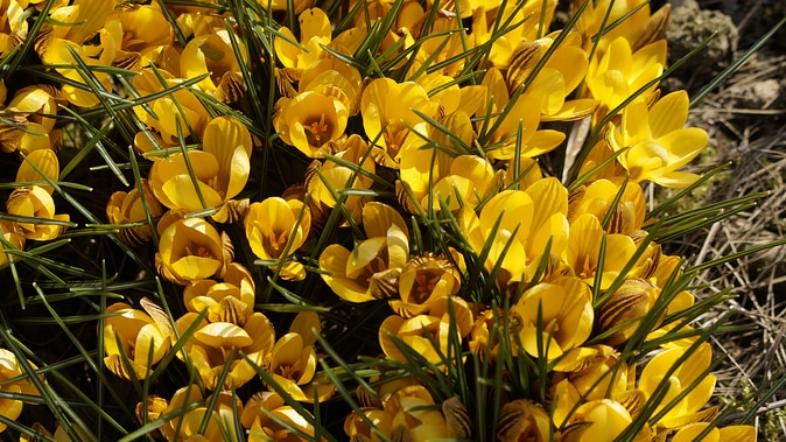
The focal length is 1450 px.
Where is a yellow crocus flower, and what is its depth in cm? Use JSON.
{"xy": [658, 140], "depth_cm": 54.0}
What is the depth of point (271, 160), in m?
0.543
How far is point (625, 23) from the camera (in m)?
0.573
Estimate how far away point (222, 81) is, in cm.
52.9
